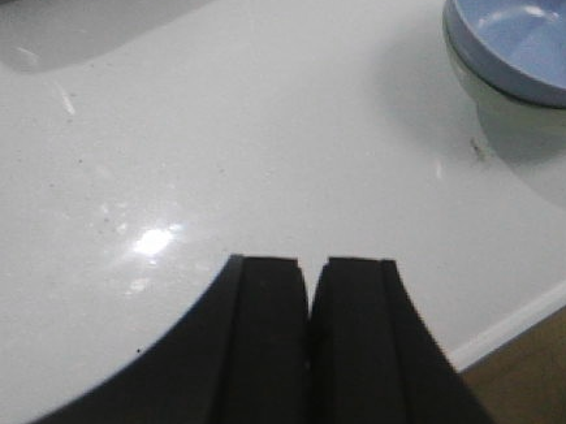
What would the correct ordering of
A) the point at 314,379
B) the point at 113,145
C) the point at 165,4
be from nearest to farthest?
the point at 314,379, the point at 113,145, the point at 165,4

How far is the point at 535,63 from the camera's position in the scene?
1.291 ft

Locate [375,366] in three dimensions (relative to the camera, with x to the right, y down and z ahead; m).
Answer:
(0.012, 0.020, 0.085)

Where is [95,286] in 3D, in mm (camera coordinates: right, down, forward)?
(-110, 43, 387)

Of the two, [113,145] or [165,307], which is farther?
[113,145]

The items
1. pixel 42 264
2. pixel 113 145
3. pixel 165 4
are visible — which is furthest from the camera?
pixel 165 4

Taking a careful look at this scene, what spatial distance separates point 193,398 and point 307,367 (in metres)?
0.019

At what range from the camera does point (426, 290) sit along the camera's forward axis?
1.163 ft

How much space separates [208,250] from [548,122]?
0.675ft

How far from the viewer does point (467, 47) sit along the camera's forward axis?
0.333 meters

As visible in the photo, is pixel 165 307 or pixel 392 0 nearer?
pixel 165 307

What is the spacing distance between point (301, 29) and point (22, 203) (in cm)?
22.5

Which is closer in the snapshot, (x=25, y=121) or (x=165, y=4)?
(x=25, y=121)

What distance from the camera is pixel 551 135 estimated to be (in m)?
0.387

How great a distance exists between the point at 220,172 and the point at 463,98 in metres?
0.166

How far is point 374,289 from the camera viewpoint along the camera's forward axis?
10.3cm

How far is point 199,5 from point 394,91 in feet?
0.568

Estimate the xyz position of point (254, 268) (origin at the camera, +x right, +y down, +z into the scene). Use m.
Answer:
(-0.005, 0.010, 0.110)

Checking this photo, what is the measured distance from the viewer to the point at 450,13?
13.39 inches

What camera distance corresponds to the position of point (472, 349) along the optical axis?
0.337 meters

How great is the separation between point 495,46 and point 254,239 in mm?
195

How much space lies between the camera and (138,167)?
423 mm

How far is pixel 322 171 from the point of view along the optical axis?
401 mm
